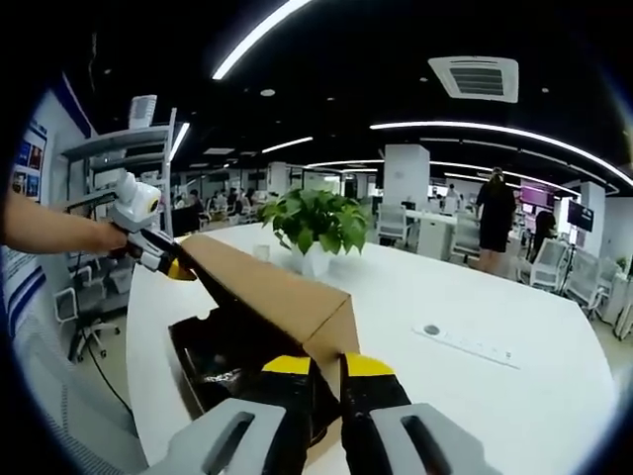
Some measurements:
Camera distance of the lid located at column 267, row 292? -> 0.13 meters.
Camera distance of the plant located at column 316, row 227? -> 0.64 meters.
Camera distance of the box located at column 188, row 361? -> 0.25 meters.
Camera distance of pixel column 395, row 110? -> 2.96 meters.
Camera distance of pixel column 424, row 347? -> 0.37 meters.
